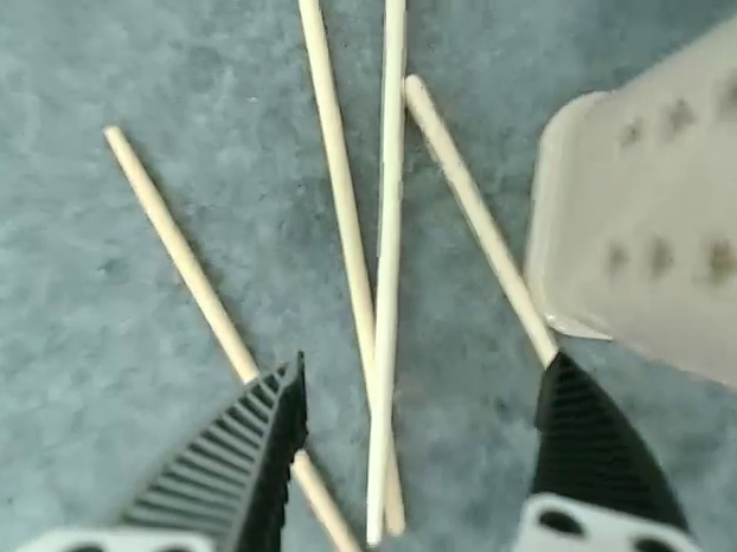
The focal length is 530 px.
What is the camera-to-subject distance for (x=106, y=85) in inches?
6.27

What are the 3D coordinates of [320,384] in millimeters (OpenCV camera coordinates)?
(-15, 34, 165)

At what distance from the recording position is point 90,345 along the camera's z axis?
0.529ft

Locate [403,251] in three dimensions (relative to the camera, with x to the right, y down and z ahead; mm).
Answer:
(11, -8, 165)

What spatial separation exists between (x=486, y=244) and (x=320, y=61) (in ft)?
0.244

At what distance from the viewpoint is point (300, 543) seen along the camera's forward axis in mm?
166

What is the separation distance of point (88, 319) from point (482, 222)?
0.123 meters

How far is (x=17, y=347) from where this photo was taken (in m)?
0.160

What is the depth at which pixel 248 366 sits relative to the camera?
0.161 m

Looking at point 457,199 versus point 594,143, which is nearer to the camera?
point 594,143

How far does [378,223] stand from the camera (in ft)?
0.539

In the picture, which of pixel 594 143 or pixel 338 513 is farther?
pixel 338 513

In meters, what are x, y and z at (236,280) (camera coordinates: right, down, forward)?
(-0.040, 0.001, 0.163)

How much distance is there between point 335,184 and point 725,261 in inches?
4.11

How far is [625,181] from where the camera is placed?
0.394 feet

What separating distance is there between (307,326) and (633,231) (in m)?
0.094

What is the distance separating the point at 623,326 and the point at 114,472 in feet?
0.489

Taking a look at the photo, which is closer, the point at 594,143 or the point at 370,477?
the point at 594,143

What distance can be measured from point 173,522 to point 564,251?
0.116 meters

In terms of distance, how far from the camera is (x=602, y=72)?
0.167 m

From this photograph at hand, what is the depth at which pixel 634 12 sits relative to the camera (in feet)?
0.547
